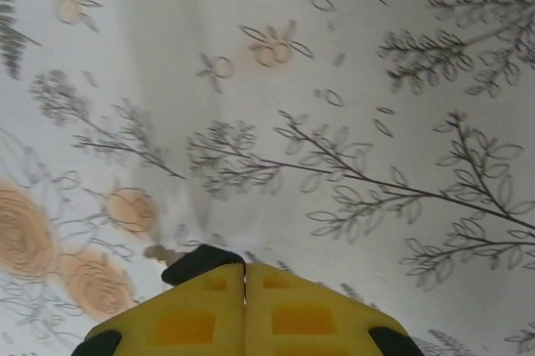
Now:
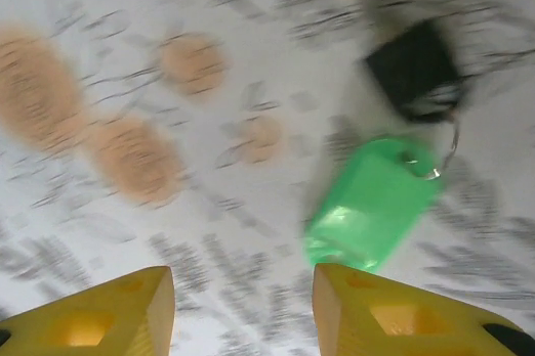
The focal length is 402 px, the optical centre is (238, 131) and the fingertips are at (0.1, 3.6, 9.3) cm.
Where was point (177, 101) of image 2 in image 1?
[124, 239]
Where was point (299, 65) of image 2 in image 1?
[210, 212]
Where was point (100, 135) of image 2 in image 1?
[68, 265]
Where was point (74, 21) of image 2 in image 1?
[43, 177]
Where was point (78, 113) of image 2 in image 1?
[50, 247]
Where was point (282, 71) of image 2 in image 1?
[198, 216]
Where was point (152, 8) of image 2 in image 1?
[99, 169]
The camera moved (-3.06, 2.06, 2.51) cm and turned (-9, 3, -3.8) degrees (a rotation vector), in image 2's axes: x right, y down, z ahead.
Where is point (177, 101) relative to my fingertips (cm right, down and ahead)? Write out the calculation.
Same point in image 1: (124, 239)
Lens distortion: small
Without the rotation = (124, 239) rotated by (9, -3, 3.8) degrees = (100, 166)
Shift in x = 100 - 177 = -77 px
Pixels from centre = 100 - 238 = -138 px
Depth = (focal length * move right - pixels from centre * move ahead) / shift = (402 * (-3.06) - (-138) * 2.51) / (-77) = (-1230.12 - (-346.38)) / (-77) = -883.74 / (-77) = 11.5 cm
Right of the camera = (x - centre x) * depth / focal length = (177 - 238) * 11.5 / 402 = -1.7 cm
Down from the camera = (y - centre y) * depth / focal length = (101 - 131) * 11.5 / 402 = -0.9 cm
Offset = (right, down, depth) - fingertips = (-1.7, -0.9, 11.5) - (0.1, 3.6, 9.3) = (-1.8, -4.5, 2.2) cm
Between the fingers? no
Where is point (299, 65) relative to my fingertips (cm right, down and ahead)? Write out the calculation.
Same point in image 1: (210, 212)
Lens distortion: small
Without the rotation = (210, 212) rotated by (9, -3, 3.8) degrees = (186, 145)
Shift in x = 186 - 299 = -113 px
Pixels from centre = 186 - 238 = -52 px
Depth = (focal length * move right - pixels from centre * move ahead) / shift = (402 * (-3.06) - (-52) * 2.51) / (-113) = (-1230.12 - (-130.52)) / (-113) = -1099.6 / (-113) = 9.7 cm
Right of the camera = (x - centre x) * depth / focal length = (299 - 238) * 9.7 / 402 = 1.5 cm
Down from the camera = (y - centre y) * depth / focal length = (65 - 131) * 9.7 / 402 = -1.6 cm
Offset = (right, down, depth) - fingertips = (1.5, -1.6, 9.7) - (0.1, 3.6, 9.3) = (1.4, -5.2, 0.4) cm
Between the fingers? no
